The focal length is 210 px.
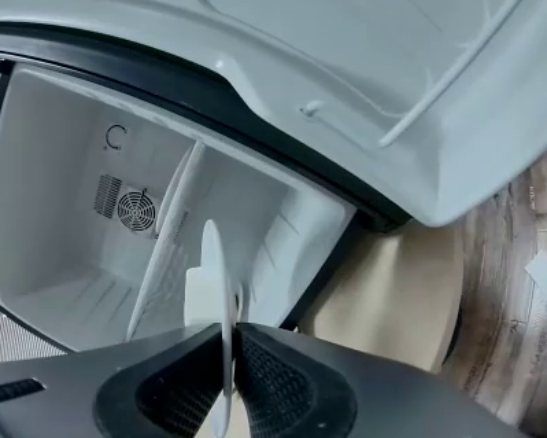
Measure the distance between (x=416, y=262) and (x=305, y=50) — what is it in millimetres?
196

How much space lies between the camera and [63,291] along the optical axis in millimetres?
256

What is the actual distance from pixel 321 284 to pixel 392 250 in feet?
0.296

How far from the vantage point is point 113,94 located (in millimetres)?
131

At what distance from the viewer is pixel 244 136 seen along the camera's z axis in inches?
5.57

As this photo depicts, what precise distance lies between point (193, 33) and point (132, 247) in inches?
16.64

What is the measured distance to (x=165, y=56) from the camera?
9.3 centimetres

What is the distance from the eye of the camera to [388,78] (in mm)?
106

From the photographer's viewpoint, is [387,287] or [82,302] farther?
[82,302]

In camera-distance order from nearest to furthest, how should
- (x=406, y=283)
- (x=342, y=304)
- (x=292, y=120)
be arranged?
1. (x=292, y=120)
2. (x=406, y=283)
3. (x=342, y=304)

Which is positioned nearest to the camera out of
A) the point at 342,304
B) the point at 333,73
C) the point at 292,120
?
the point at 292,120

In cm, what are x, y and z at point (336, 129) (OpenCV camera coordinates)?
(2.9, -3.9, 8.9)

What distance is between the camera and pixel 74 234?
1.065 ft

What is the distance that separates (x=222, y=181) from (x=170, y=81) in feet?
0.931

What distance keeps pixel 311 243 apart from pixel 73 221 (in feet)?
1.553

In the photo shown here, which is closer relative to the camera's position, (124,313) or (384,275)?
(384,275)

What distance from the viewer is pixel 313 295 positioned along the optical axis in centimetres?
25.3

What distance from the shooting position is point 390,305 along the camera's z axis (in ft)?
0.618

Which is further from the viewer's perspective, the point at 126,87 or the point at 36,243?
the point at 36,243

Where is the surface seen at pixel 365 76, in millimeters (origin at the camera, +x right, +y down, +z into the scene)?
(57, -82, 107)

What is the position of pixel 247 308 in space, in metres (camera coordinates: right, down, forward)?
(-0.040, 0.148, 0.325)

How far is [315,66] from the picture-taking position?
4.16 inches

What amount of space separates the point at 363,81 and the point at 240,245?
36.9cm
